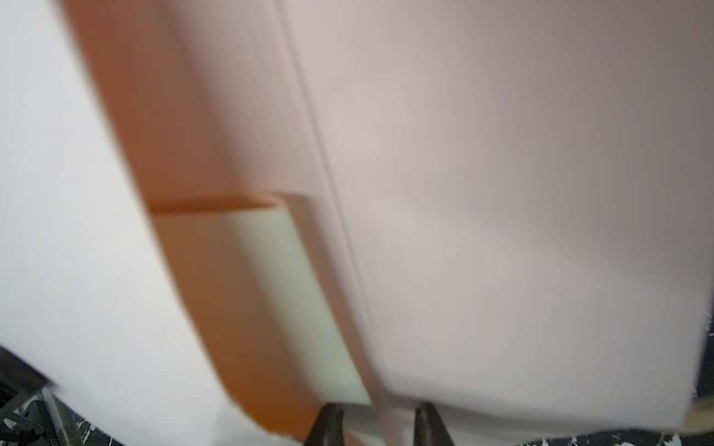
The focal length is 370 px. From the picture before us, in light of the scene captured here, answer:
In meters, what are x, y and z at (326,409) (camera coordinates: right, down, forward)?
(-0.007, 0.041, 0.089)

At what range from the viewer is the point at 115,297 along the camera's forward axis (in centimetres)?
7.3

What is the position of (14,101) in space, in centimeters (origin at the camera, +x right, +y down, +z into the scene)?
(-4.7, -1.6, 5.2)

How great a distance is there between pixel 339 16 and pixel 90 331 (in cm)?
7.5

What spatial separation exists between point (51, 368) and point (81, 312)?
0.01 meters

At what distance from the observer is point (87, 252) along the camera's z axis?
6.6 cm

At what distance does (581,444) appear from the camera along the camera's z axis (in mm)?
198

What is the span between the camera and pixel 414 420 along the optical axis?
98 mm

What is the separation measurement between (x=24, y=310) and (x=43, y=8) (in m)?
0.06

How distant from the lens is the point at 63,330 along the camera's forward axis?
0.08 meters

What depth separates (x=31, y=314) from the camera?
7.6 centimetres

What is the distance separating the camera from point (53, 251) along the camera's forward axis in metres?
0.07

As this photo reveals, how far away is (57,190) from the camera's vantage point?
59 millimetres

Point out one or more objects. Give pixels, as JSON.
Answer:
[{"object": "pink envelope", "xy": [522, 137]}]
